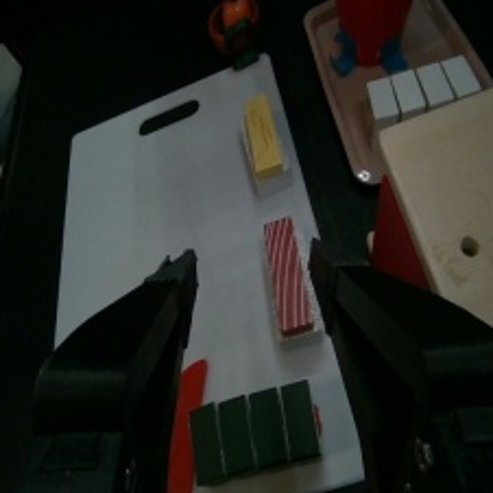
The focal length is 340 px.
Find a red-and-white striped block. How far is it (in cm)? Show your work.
Location: (286, 273)
Edge pixels: (271, 280), (301, 275)
Apparent size = √((301 − 271)² + (280 − 275)²) = 30 px
Actual size ≈ 2.4 cm
Distance from the camera = focal length × actual size / apparent size = 340 × 2.4 / 30 = 27.2 cm
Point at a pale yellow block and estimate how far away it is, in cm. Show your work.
Location: (265, 138)
Edge pixels: (247, 139), (275, 134)
Apparent size = √((275 − 247)² + (139 − 134)²) = 28 px
Actual size ≈ 2.8 cm
Distance from the camera = focal length × actual size / apparent size = 340 × 2.8 / 28 = 34.0 cm
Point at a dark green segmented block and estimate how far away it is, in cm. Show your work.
Location: (260, 428)
Edge pixels: (251, 430), (281, 426)
Apparent size = √((281 − 251)² + (430 − 426)²) = 30 px
Actual size ≈ 2.0 cm
Distance from the camera = focal length × actual size / apparent size = 340 × 2.0 / 30 = 22.7 cm
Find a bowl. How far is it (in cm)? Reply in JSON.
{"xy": [234, 22], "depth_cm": 41.1}
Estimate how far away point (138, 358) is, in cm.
7.8
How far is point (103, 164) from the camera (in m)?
0.43
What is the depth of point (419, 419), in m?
0.07
